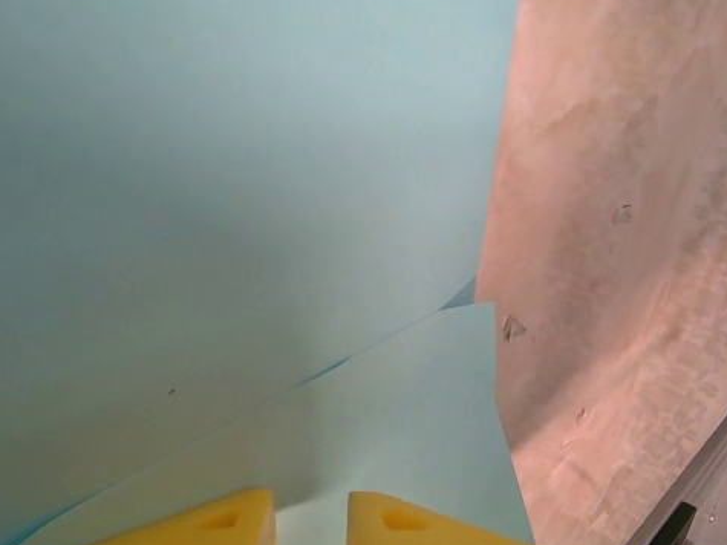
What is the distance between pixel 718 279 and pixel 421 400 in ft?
0.787

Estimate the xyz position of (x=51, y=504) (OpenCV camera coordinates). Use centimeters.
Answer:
(-3.5, 2.6, 6.3)

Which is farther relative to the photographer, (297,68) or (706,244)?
(706,244)

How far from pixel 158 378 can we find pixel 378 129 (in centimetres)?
4.5

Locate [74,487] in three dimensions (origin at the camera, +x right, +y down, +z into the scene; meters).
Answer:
(-0.033, 0.024, 0.064)

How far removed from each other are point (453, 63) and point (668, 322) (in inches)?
7.68

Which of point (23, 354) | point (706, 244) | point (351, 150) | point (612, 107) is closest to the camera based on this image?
point (23, 354)

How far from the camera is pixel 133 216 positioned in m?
0.061

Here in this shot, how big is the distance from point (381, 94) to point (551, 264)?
7.7 cm

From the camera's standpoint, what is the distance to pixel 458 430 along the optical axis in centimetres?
12.5

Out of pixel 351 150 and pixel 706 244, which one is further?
pixel 706 244

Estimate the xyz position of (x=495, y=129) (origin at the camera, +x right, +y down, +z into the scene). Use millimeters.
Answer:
(23, -25, 108)

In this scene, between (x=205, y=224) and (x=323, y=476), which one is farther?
(x=323, y=476)

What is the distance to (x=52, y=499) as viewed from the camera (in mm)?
63

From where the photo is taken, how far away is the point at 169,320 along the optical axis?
6.7 centimetres

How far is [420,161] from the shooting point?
94 millimetres

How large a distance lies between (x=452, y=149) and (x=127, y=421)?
0.065m

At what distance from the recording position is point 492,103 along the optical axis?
0.105 metres

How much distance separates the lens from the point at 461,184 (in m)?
0.105

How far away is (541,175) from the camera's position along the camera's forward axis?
0.417ft

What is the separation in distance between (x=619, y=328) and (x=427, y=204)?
129 millimetres

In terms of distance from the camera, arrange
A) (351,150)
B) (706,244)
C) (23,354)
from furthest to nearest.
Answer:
(706,244) > (351,150) > (23,354)

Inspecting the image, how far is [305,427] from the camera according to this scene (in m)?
0.091
